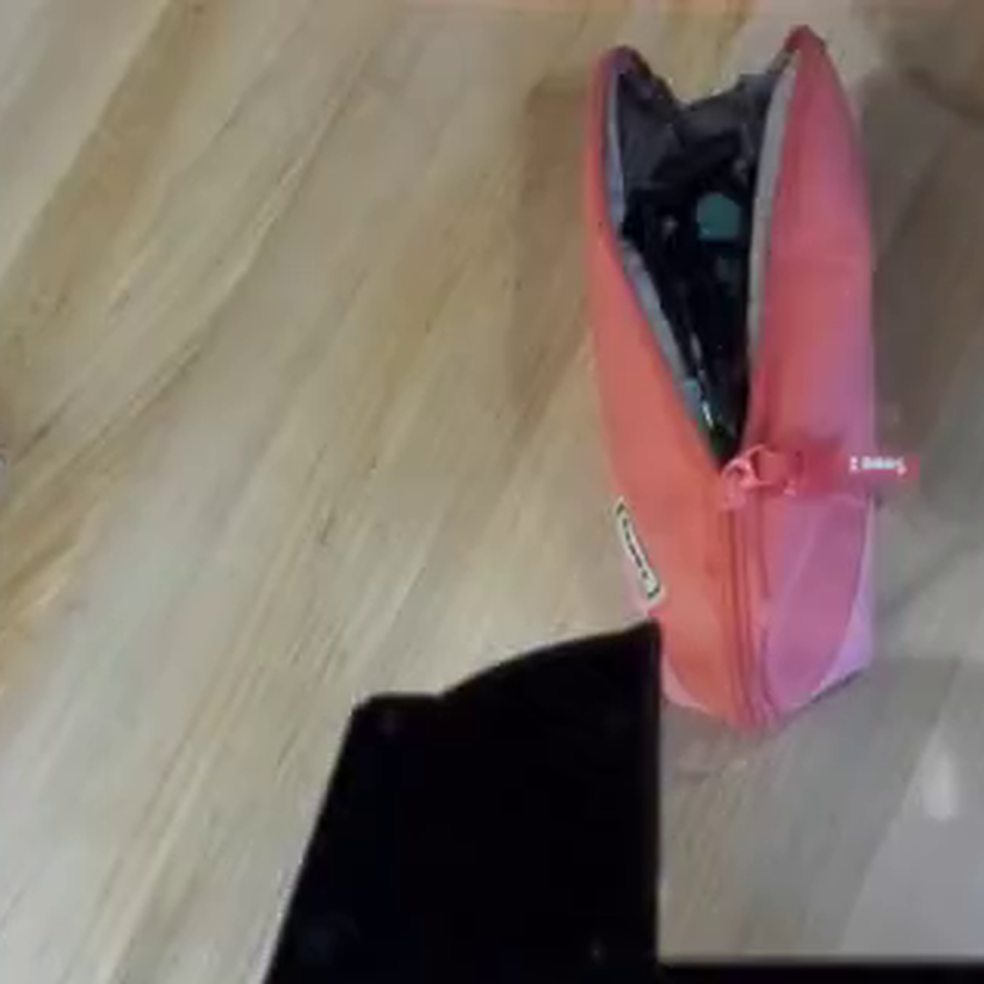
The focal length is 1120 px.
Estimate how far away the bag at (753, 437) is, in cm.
40.5
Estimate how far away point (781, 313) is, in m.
0.354
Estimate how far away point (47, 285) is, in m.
0.456
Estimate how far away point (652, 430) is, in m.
0.348
